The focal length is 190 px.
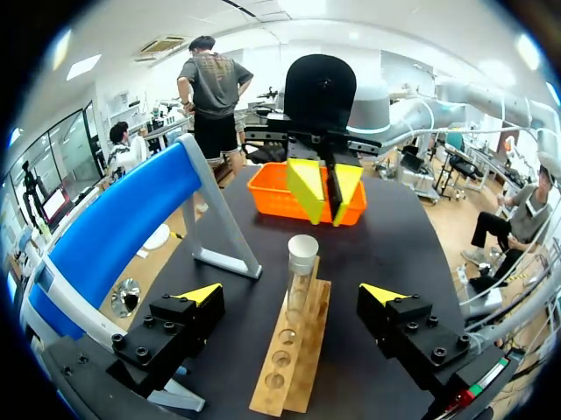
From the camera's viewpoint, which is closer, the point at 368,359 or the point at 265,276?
the point at 368,359

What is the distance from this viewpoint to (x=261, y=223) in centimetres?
47.5

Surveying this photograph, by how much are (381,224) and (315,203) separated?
0.42 meters

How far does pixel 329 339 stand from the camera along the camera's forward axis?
10.04 inches

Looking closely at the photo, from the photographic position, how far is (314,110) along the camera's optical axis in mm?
158

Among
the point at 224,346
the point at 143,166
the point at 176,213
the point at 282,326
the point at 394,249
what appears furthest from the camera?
the point at 176,213

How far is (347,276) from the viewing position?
0.35m

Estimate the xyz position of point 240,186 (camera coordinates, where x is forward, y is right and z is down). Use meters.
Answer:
(0.614, -0.165, -0.109)

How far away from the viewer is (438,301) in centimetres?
27.4

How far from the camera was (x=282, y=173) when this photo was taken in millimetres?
550

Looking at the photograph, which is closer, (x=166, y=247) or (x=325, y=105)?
(x=325, y=105)

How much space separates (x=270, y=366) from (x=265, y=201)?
0.38 m

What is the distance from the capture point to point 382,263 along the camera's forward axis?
1.209ft

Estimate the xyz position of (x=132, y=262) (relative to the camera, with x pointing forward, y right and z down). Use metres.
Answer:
(1.272, -1.488, 0.412)

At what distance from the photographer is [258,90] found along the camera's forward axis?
13.801ft

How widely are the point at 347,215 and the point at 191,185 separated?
1.144 feet

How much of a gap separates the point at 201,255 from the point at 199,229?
0.11 meters

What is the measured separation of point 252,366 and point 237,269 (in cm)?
19.1

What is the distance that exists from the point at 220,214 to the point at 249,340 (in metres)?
0.21

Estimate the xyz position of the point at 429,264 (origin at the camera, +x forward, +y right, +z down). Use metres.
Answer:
(0.351, 0.345, 0.112)

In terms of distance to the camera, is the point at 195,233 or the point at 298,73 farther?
the point at 195,233

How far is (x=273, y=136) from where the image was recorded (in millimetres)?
165

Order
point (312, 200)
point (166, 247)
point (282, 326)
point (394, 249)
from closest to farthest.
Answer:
point (312, 200) → point (282, 326) → point (394, 249) → point (166, 247)
